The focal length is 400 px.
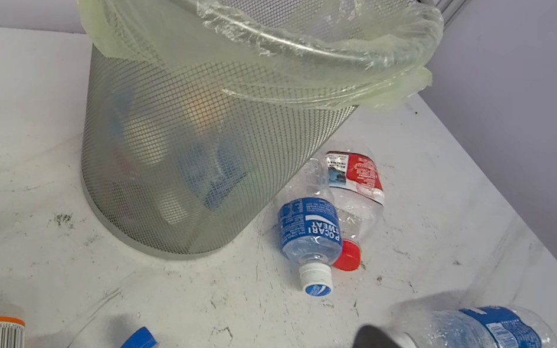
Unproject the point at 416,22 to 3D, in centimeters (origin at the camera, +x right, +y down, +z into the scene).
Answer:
(9.0, -9.9, 30.6)

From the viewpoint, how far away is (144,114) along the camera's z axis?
0.911 feet

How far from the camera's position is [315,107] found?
0.26m

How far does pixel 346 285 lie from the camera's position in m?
0.52

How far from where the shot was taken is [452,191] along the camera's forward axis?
73.5cm

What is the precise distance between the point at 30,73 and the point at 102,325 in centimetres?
32.6

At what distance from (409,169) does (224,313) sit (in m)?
0.42

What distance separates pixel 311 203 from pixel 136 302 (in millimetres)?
216

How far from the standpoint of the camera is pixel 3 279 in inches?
12.74

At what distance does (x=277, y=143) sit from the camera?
0.954 ft

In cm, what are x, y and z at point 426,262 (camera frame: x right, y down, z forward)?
(17.6, 10.1, 61.0)

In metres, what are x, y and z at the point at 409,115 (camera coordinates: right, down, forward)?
(0.222, -0.104, 0.824)

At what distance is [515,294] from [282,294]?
0.34 metres

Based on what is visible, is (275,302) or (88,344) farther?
(275,302)

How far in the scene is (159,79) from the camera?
0.815 feet

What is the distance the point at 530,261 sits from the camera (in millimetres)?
714

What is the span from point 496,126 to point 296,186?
499 millimetres

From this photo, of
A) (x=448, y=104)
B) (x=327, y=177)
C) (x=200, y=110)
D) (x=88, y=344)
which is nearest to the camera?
(x=200, y=110)

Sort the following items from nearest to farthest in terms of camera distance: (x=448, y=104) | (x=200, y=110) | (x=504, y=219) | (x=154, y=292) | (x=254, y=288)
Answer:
1. (x=200, y=110)
2. (x=154, y=292)
3. (x=254, y=288)
4. (x=504, y=219)
5. (x=448, y=104)

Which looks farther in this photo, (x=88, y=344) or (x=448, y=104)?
(x=448, y=104)

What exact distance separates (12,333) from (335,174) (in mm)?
421

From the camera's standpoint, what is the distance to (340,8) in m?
0.39

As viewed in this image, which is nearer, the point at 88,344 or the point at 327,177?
the point at 88,344
